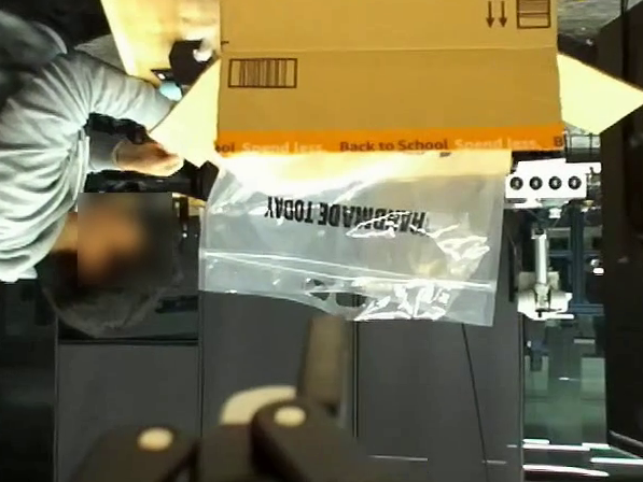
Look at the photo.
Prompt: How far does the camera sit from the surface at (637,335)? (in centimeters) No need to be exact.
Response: Roughly 140 centimeters from the viewpoint.

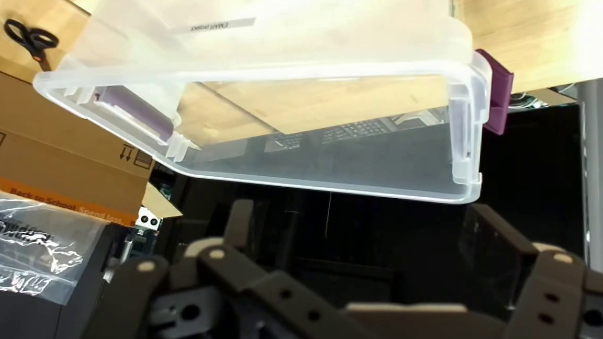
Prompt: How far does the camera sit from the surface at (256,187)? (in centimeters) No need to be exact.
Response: Roughly 124 centimeters from the viewpoint.

